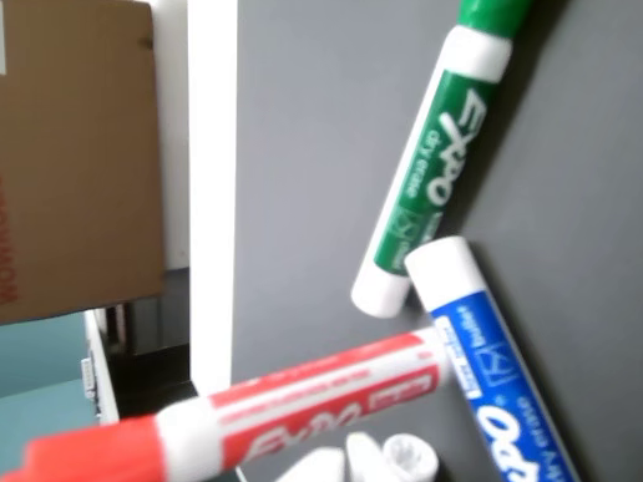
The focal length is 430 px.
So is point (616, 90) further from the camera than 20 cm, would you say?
no

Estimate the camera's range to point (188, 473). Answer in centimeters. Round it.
Roughly 8 cm from the viewpoint.

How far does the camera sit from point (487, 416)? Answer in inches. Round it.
Approximately 4 in.

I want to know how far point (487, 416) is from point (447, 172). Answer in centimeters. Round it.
~6 cm

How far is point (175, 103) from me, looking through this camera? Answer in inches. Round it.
It's roughly 22 in from the lens.

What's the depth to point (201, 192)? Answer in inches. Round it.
Looks like 13 in.

